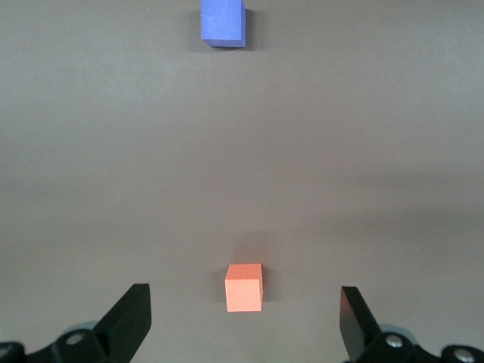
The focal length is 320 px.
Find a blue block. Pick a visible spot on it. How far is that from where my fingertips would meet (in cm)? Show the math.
Where the fingertips would meet: pixel (248, 292), depth: about 16.4 cm
Blue block: pixel (221, 12), depth: about 46.1 cm
Ahead = object depth - fingertip depth = 46.1 - 16.4 = 29.7 cm
Right of the fingertips: about -5.8 cm
Down from the fingertips: about -29.3 cm
Total distance = sqrt(ahead^2 + right^2 + down^2) = sqrt(29.7^2 + (-5.8)^2 + (-29.3)^2) = 42.1 cm
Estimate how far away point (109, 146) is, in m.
0.573
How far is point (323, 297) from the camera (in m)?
0.623
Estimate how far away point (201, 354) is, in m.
0.658
